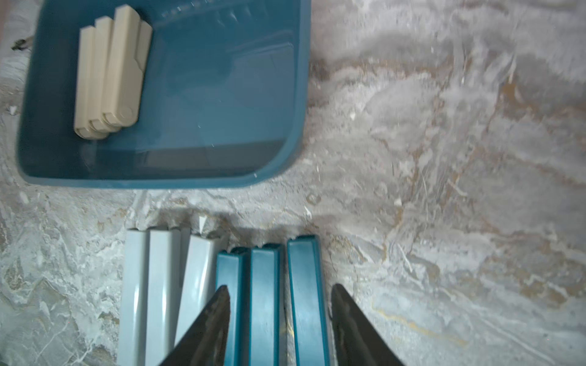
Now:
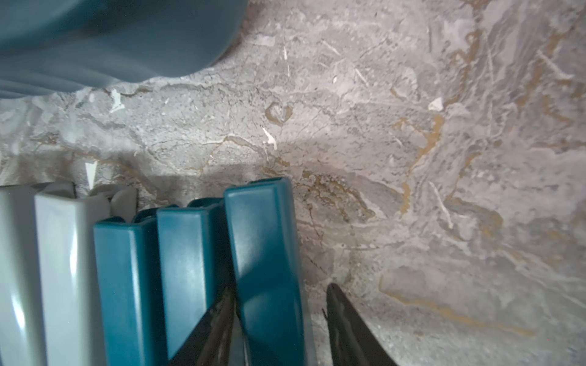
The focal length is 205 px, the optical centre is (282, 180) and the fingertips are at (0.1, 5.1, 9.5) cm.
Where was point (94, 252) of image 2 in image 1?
[215, 268]
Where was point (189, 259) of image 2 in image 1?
[266, 276]
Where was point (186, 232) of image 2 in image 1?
[266, 262]
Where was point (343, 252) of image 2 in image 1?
[349, 282]
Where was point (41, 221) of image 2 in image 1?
[191, 250]
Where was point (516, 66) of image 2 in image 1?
[438, 186]
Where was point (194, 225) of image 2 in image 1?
[271, 258]
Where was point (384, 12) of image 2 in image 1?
[368, 154]
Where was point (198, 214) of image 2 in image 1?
[273, 252]
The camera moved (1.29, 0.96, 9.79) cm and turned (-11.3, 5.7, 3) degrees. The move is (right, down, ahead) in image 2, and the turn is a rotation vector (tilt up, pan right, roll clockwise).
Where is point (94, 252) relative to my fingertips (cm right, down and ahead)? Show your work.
Match in image 1: (215, 268)
Lens distortion: small
Without the rotation = (215, 268) rotated by (11.3, -5.7, -3) degrees = (200, 229)
Shift in x = 200 − 94 = 106 px
Pixels from centre = 200 − 282 = -82 px
Depth = (focal length × move right − pixels from centre × move ahead) / shift = (205 × 1.29 − (-82) × 9.79) / 106 = (264.45 − (-802.78)) / 106 = 1067.23 / 106 = 10.1 cm
Right of the camera ≈ -9.2 cm
Down from the camera ≈ 3.3 cm
Offset = (right, down, depth) − fingertips = (-9.2, 3.3, 10.1) − (0.1, 5.1, 9.5) = (-9.3, -1.8, 0.6) cm
If I closed now, would that point be between the fingertips? no
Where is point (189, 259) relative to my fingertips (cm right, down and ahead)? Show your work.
Match in image 1: (266, 276)
Lens distortion: small
Without the rotation = (266, 276) rotated by (11.3, -5.7, -3) degrees = (251, 232)
Shift in x = 251 − 189 = 62 px
Pixels from centre = 251 − 282 = -31 px
Depth = (focal length × move right − pixels from centre × move ahead) / shift = (205 × 1.29 − (-31) × 9.79) / 62 = (264.45 − (-303.49)) / 62 = 567.94 / 62 = 9.2 cm
Right of the camera ≈ -4.1 cm
Down from the camera ≈ 3.3 cm
Offset = (right, down, depth) − fingertips = (-4.1, 3.3, 9.2) − (0.1, 5.1, 9.5) = (-4.2, -1.8, -0.3) cm
If I closed now, would that point be between the fingertips? maybe
